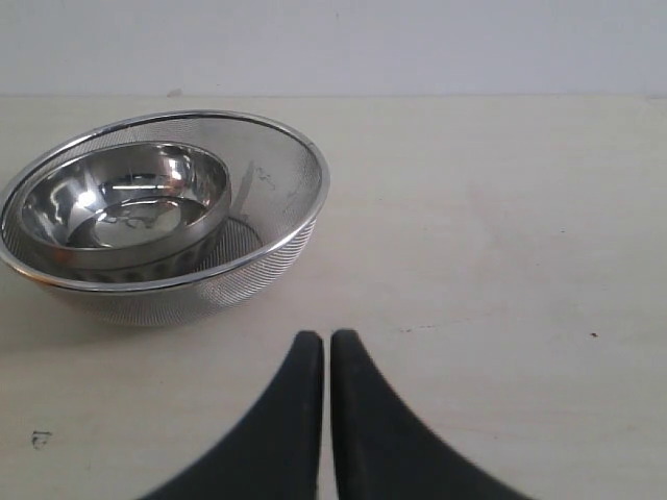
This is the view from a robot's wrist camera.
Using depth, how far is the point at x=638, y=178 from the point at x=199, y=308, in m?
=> 0.424 m
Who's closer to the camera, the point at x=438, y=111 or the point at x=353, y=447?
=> the point at x=353, y=447
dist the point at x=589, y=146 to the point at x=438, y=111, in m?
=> 0.171 m
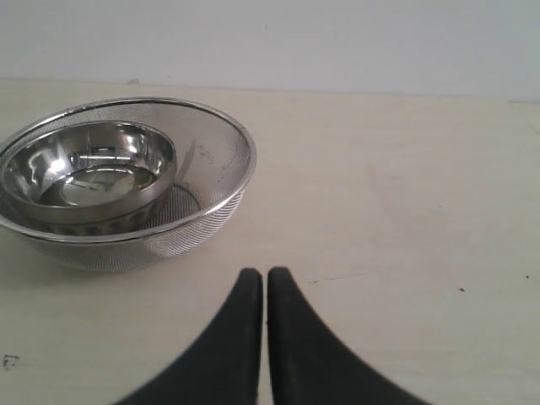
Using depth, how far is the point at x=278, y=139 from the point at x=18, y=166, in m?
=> 0.291 m
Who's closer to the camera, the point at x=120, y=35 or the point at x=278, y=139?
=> the point at x=278, y=139
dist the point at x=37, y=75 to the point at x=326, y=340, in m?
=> 0.735 m
